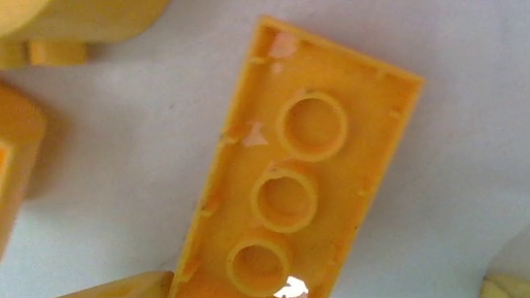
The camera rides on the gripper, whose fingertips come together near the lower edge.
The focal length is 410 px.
wrist view, fingers at the upturned yellow brick at (297, 216), up or down? Answer: up
